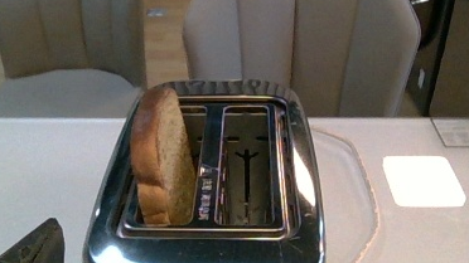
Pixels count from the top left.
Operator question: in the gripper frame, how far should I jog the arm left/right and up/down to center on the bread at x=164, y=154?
Left 5.1 centimeters, down 11.4 centimeters.
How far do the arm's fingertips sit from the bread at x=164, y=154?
Approximately 24.2 centimeters.
